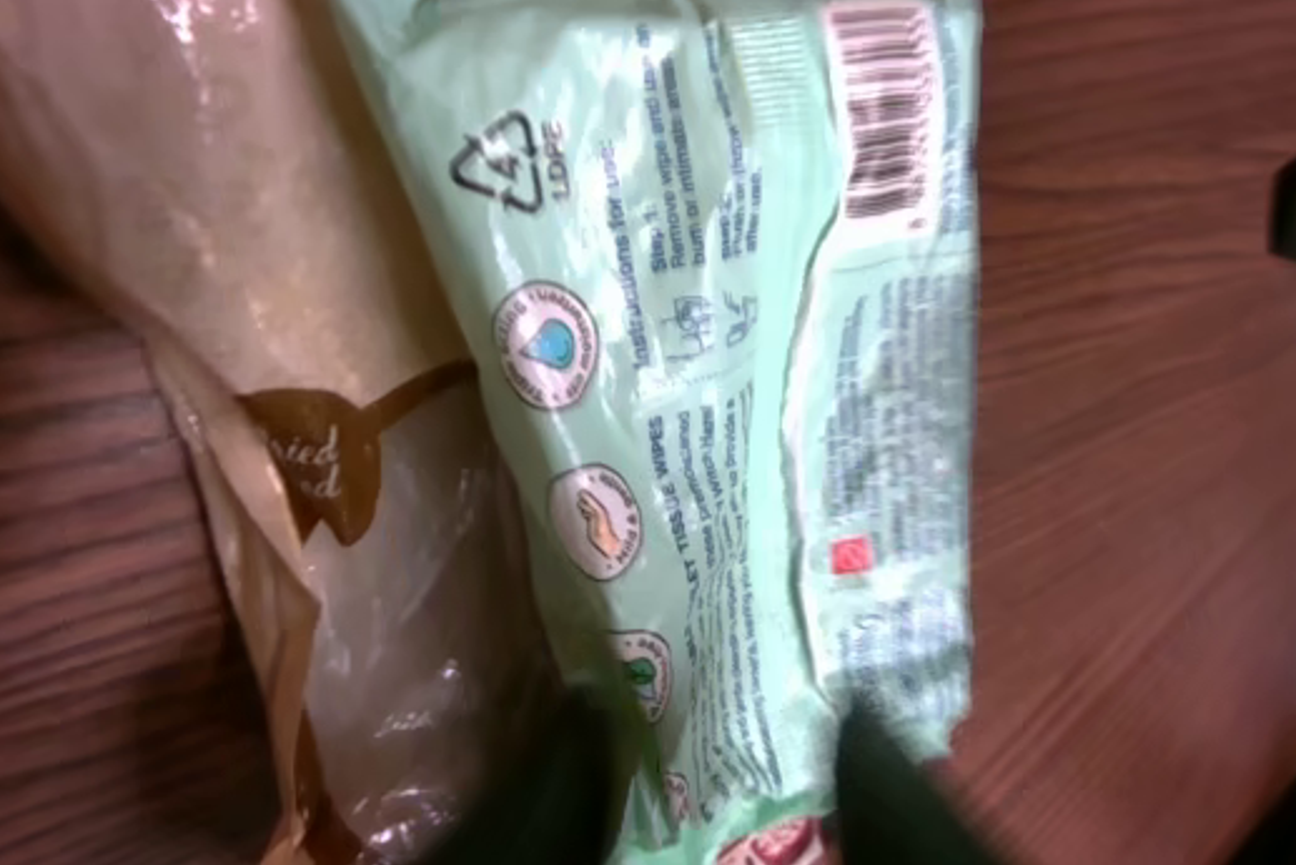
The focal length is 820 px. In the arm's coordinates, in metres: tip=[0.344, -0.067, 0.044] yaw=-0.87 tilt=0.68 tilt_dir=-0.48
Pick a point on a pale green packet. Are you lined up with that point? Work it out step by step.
Pale green packet: at (683, 149)
Going straight down, the gripper lands at: (502, 581)
Gap right in the picture ≈ -0.002 m
Gap up in the picture ≈ 0.064 m
Picture right, in the arm's axes = (cos(yaw), sin(yaw)) = (cos(-0.87), sin(-0.87)) = (0.645, -0.764)
Picture up, in the arm's axes = (-sin(yaw), cos(yaw)) = (0.764, 0.645)
Move = gap right × picture right + gap up × picture up = -0.002 × (0.645, -0.764) + 0.064 × (0.764, 0.645) = (0.048, 0.043) m
New position = tip + move = (0.344, -0.067) + (0.048, 0.043) = (0.392, -0.024) m
Length of the move = √(0.048² + 0.043²) = 0.064 m
Lined up (within 0.02 m)? 0.064 ≥ 0.02, so no
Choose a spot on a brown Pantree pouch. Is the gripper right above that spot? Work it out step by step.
Brown Pantree pouch: at (154, 116)
Going straight down, the gripper lands at: (502, 581)
Gap right in the picture ≈ -0.044 m
Gap up in the picture ≈ 0.067 m
Picture right, in the arm's axes = (cos(yaw), sin(yaw)) = (cos(-0.87), sin(-0.87)) = (0.645, -0.764)
Picture up, in the arm's axes = (-sin(yaw), cos(yaw)) = (0.764, 0.645)
Move = gap right × picture right + gap up × picture up = -0.044 × (0.645, -0.764) + 0.067 × (0.764, 0.645) = (0.023, 0.077) m
New position = tip + move = (0.344, -0.067) + (0.023, 0.077) = (0.367, 0.010) m
Length of the move = √(0.023² + 0.077²) = 0.080 m
Lined up (within 0.02 m)? 0.080 ≥ 0.02, so no
